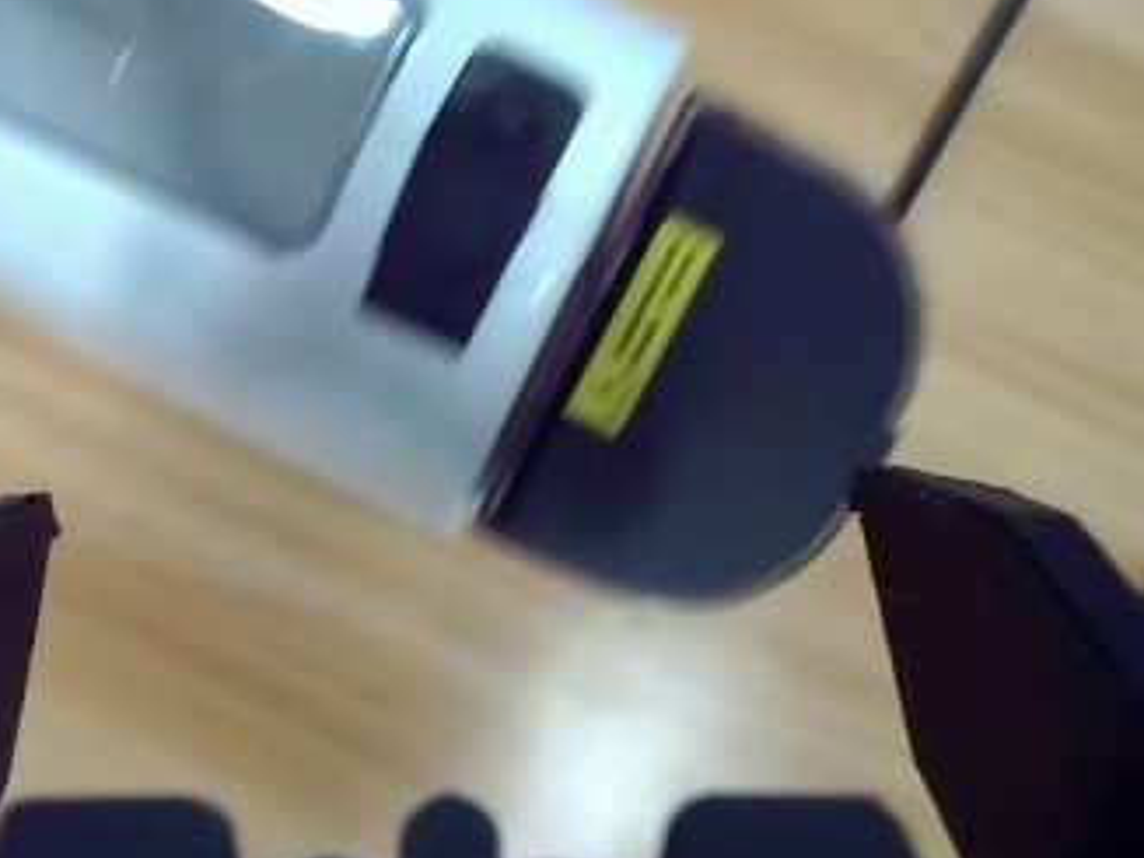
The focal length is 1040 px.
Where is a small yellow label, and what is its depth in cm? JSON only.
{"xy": [652, 313], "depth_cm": 21.8}
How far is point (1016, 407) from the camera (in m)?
0.380
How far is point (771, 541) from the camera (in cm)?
21.9
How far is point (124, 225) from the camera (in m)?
0.178
